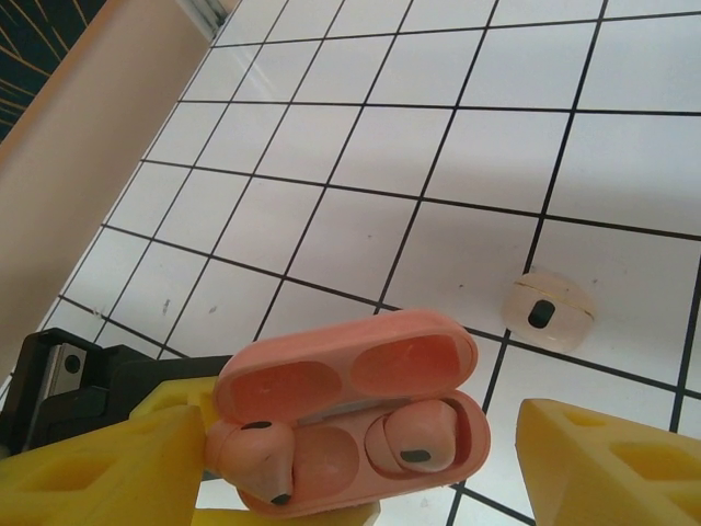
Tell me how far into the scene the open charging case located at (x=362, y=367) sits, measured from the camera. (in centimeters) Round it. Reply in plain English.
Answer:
In camera coordinates, the open charging case located at (x=362, y=367) has a depth of 10 cm.
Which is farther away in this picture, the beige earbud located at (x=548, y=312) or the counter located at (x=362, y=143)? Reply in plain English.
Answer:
In terms of distance to the camera, between the beige earbud located at (x=548, y=312) and the counter located at (x=362, y=143) the larger belongs to the counter.
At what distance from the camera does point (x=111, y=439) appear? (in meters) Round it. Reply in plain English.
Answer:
From where the picture was taken, point (x=111, y=439) is about 0.08 m away.
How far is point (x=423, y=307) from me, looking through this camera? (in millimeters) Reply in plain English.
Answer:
In this image, the depth of point (x=423, y=307) is roughly 332 mm.
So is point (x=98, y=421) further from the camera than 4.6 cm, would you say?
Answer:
yep
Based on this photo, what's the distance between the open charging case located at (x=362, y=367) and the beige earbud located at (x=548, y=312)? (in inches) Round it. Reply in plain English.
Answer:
Going straight from the open charging case located at (x=362, y=367) to the beige earbud located at (x=548, y=312) covers 8 in.
